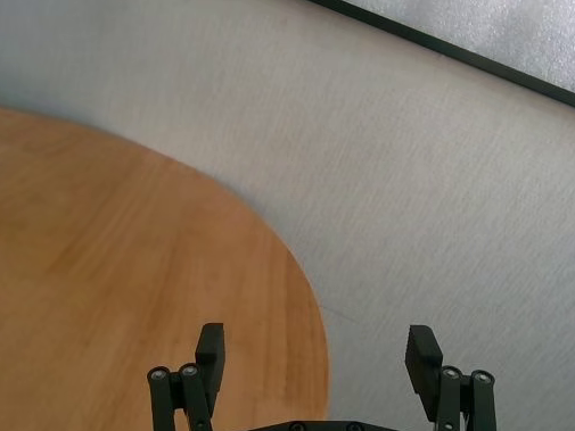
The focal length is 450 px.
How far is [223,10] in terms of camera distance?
0.506 meters

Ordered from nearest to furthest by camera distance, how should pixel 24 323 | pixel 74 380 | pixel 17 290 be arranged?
pixel 74 380 < pixel 24 323 < pixel 17 290

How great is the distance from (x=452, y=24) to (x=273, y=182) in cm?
26.7

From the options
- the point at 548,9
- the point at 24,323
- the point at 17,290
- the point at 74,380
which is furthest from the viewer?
the point at 548,9

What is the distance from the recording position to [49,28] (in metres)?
0.569

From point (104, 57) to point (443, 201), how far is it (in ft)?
1.494

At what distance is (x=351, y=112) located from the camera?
0.513 m

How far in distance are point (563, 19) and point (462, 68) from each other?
3.71 inches

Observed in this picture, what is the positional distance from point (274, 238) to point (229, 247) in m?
0.064

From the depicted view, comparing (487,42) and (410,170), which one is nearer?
(487,42)

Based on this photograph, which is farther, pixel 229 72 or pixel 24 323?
pixel 229 72

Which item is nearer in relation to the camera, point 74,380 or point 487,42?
point 74,380

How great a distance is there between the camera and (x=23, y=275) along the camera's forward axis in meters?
0.336

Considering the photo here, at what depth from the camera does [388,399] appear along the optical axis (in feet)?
2.157

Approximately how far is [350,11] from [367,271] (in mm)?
311

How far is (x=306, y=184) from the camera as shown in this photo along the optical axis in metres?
0.562

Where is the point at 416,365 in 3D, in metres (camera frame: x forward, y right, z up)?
(0.159, 0.046, -0.054)

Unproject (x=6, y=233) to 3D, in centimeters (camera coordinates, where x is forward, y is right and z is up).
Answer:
(36.8, -23.3, -1.5)

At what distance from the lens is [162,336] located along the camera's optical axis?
1.086 ft

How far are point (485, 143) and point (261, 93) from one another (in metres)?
0.259

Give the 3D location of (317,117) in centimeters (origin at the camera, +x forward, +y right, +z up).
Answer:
(52.7, 3.5, 11.4)

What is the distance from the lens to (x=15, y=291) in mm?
320

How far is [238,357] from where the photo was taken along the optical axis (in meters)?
0.338
